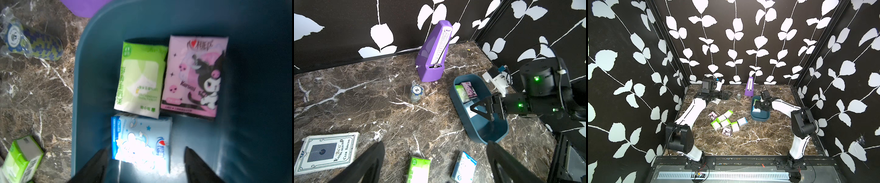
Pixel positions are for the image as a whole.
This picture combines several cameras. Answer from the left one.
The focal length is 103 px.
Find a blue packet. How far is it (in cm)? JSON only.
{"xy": [142, 131], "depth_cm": 11.5}
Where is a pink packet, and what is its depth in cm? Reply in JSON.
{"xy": [192, 76], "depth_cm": 9.4}
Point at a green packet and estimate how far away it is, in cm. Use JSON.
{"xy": [140, 79], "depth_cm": 10.7}
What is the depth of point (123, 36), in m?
0.11
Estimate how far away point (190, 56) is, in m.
0.10
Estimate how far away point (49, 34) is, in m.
0.17
